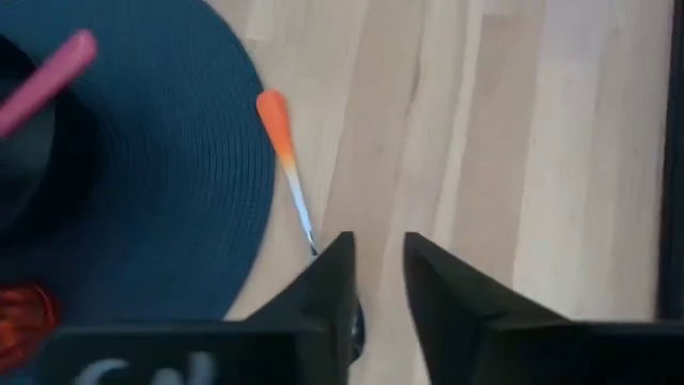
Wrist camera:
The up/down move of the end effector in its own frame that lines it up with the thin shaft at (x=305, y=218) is 4.7cm down.
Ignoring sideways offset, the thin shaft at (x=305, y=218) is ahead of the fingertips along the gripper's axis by 12.0cm.
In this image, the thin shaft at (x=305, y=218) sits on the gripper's left.
